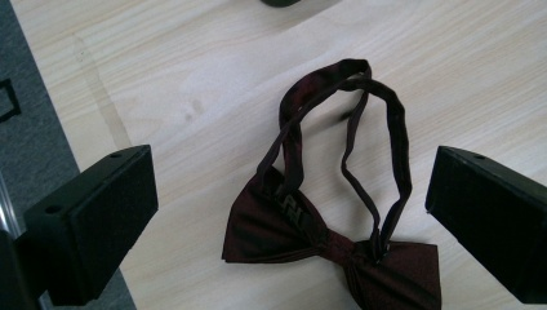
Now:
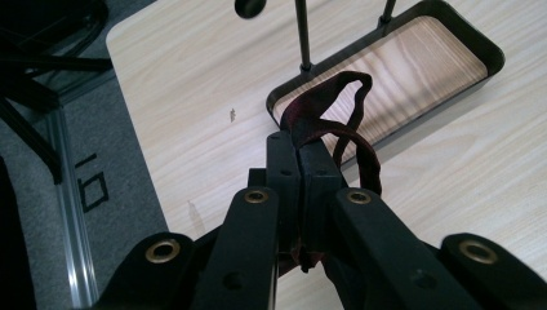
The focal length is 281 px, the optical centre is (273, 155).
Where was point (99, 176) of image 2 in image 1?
[5, 84]
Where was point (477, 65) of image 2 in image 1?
out of view
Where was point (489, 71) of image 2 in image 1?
out of view
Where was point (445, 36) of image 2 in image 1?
out of view
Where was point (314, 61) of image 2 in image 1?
out of view
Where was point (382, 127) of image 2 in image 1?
out of view
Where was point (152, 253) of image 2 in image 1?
on the gripper
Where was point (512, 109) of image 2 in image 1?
out of view
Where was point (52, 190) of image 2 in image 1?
out of view
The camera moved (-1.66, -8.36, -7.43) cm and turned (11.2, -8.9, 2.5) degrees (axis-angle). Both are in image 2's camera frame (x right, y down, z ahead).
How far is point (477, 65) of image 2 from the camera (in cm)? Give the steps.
In image 1: out of view, so can't triangulate
Estimated depth ≈ 26.3 cm
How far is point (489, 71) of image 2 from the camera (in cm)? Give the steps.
In image 1: out of view, so can't triangulate
Estimated depth ≈ 25.5 cm
